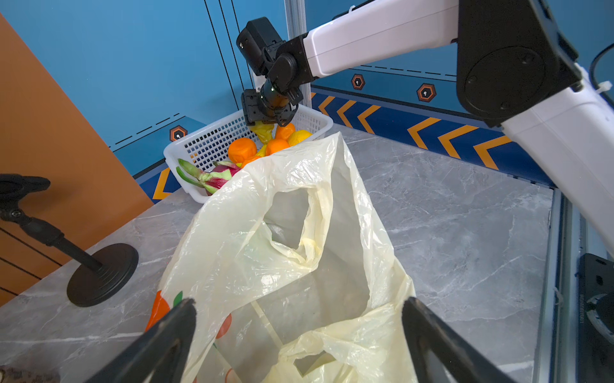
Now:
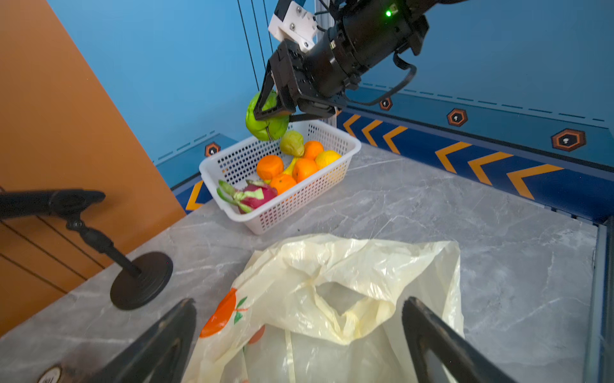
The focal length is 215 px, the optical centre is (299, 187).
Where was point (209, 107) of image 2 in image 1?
[171, 86]
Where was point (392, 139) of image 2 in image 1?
[366, 119]
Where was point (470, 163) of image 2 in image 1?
[440, 138]
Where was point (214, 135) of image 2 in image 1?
[179, 118]
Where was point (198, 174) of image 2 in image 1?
[163, 160]
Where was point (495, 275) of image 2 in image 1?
[461, 240]
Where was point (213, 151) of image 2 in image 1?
[179, 135]
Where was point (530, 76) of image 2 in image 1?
hidden
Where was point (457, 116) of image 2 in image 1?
[426, 91]
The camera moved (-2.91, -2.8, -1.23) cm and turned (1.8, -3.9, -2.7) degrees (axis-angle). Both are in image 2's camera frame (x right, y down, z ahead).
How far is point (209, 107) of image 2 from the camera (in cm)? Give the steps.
In image 1: (171, 86)
Lens distortion: small, but non-square pixels can throw off triangulation
Depth: about 53.9 cm
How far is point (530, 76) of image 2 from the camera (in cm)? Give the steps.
In image 1: hidden, so can't triangulate
Depth: about 42.5 cm
